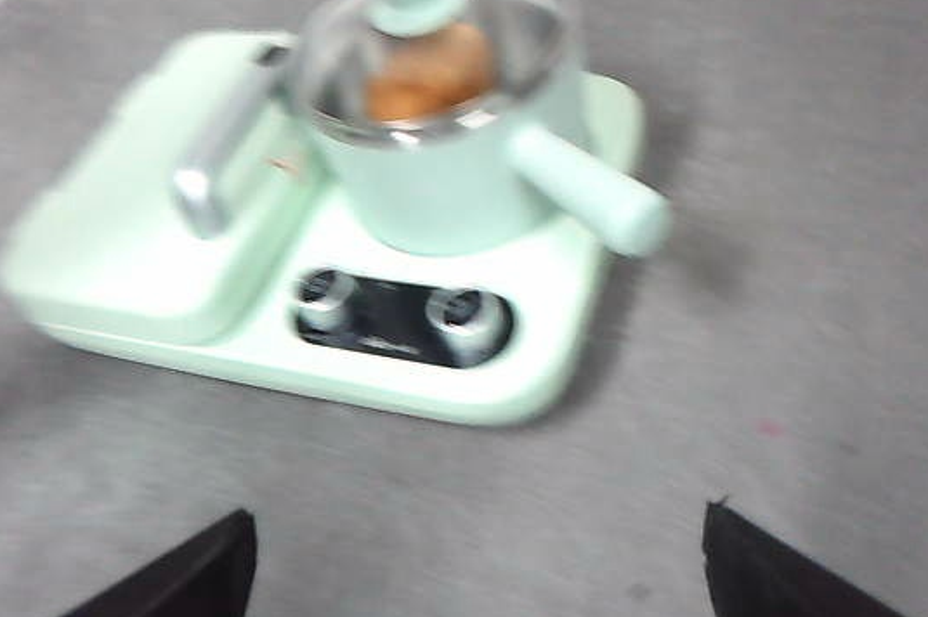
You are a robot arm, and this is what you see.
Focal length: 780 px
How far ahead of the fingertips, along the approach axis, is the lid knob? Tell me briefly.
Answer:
Estimated 322 millimetres.
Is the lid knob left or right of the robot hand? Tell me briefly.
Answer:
Looks like left.
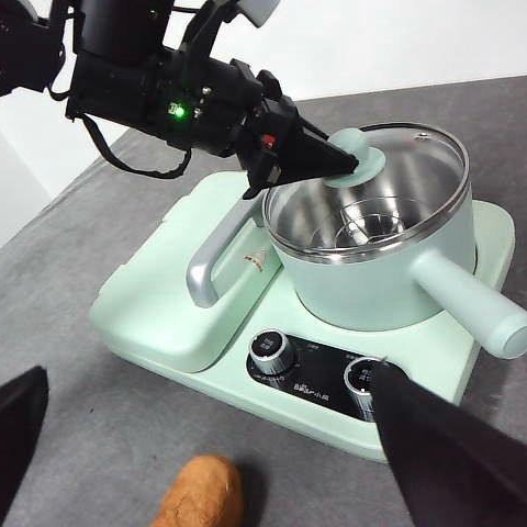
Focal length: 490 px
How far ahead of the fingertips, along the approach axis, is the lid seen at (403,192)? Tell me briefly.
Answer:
Estimated 265 millimetres.
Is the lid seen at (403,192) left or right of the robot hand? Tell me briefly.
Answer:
Looks like right.
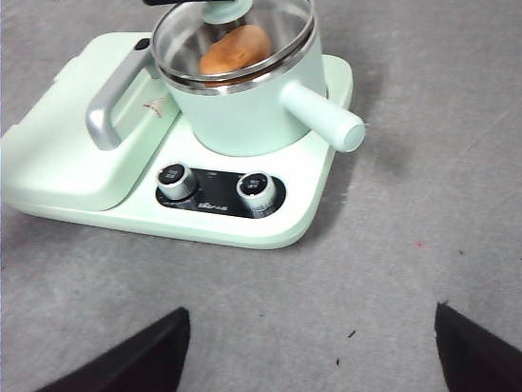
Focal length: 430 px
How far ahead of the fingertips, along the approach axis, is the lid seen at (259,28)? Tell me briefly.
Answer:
Estimated 338 millimetres.
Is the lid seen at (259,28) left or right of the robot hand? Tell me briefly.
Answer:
Looks like left.
